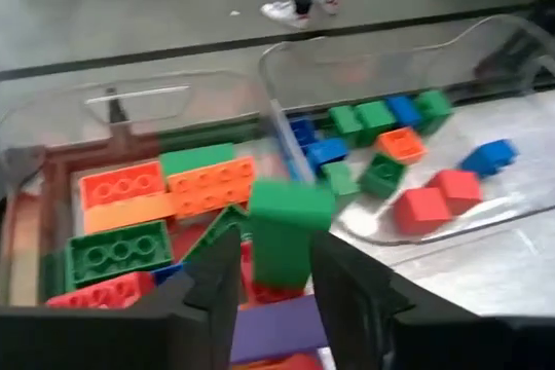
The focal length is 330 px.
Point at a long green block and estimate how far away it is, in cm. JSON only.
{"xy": [187, 159], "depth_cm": 26.8}
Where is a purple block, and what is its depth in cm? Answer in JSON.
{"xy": [279, 328], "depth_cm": 16.6}
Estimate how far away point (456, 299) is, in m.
0.27
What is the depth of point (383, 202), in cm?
30.7
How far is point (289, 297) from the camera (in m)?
0.19
